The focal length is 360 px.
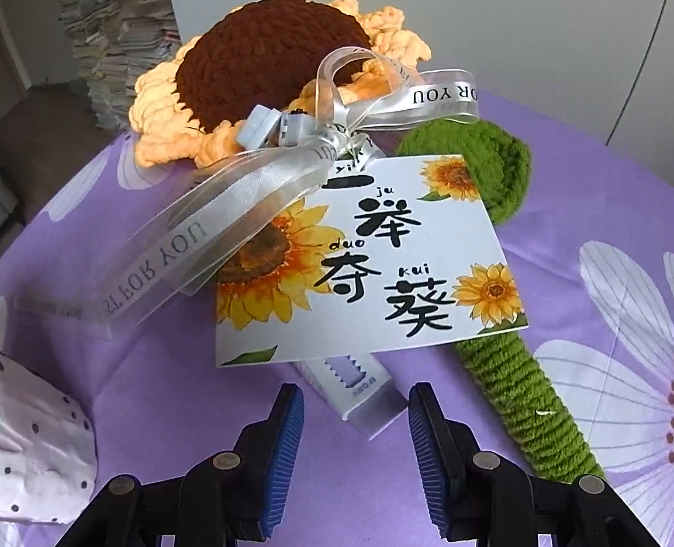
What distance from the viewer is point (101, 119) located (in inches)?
48.03

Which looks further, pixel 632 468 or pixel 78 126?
pixel 78 126

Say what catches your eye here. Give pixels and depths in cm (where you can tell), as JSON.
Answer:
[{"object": "small white box", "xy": [361, 392], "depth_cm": 12.6}, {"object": "clear ribbon", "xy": [221, 205]}, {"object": "sunflower card", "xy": [361, 263], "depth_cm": 13.4}, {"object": "crocheted sunflower", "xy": [268, 65], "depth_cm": 17.4}, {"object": "pen cup", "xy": [4, 456]}]

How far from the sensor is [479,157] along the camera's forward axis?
7.21 inches

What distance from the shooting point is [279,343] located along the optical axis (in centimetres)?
12.2

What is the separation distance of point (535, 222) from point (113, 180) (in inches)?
11.28

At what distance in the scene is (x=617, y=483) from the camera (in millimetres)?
101

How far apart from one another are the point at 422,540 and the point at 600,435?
9.0 centimetres

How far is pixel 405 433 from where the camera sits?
0.13 metres

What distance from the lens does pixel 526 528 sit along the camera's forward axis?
48 millimetres

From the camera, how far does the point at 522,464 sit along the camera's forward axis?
112mm

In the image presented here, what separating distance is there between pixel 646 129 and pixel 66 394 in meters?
0.64

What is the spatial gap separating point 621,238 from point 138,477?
0.29m

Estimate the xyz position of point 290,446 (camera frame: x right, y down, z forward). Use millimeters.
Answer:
(-13, 47, 91)

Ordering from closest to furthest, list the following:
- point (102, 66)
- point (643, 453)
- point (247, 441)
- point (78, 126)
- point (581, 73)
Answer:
point (247, 441) < point (643, 453) < point (581, 73) < point (102, 66) < point (78, 126)

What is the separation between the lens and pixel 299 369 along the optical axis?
141 mm

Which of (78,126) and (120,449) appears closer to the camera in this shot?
(120,449)

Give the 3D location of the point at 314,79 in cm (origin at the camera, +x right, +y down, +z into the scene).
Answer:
(-1.4, -10.9, 18.2)
